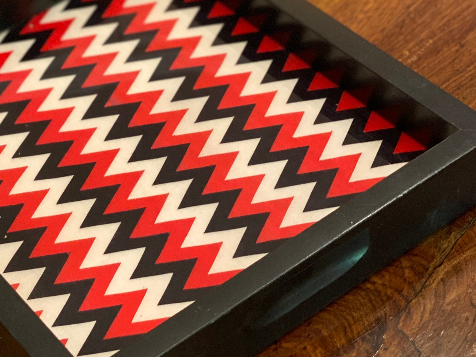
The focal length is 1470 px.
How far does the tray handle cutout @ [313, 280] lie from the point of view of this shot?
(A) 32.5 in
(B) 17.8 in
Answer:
A
